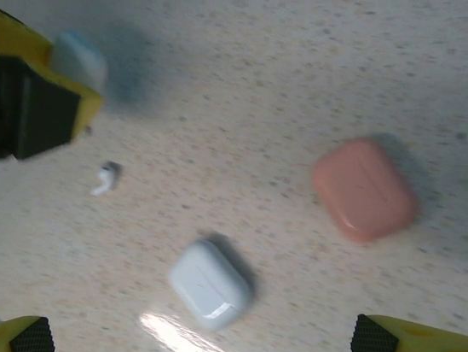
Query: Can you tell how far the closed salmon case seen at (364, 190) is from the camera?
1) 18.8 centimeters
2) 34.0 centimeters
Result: 1)
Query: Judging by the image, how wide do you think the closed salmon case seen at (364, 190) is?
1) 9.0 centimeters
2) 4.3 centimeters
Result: 2)
